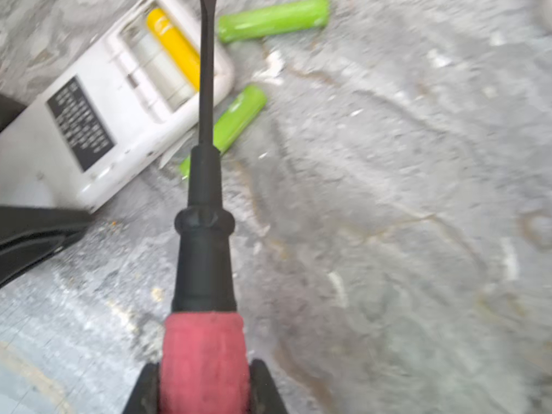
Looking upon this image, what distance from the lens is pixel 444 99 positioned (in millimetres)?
145

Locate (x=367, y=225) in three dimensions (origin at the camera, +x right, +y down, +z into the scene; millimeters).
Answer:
(31, 6, 145)

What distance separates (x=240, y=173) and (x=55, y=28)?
0.378 feet

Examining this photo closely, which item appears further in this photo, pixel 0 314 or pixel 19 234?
pixel 0 314

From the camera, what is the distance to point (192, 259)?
0.287ft

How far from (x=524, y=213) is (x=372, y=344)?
6.5 centimetres

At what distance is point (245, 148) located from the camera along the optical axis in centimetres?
14.9

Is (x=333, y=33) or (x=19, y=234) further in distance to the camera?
(x=333, y=33)

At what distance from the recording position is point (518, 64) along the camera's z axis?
0.14 meters

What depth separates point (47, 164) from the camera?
13.1cm

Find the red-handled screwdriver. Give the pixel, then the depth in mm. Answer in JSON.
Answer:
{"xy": [201, 249], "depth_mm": 88}

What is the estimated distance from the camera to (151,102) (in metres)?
0.13

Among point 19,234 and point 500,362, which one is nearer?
point 19,234

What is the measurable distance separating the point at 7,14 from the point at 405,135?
7.69 inches

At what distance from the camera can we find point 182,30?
0.448ft

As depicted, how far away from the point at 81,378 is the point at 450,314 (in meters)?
0.14

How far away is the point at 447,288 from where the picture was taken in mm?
143

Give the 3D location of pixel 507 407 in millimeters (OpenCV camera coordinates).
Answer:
(70, 58, 140)
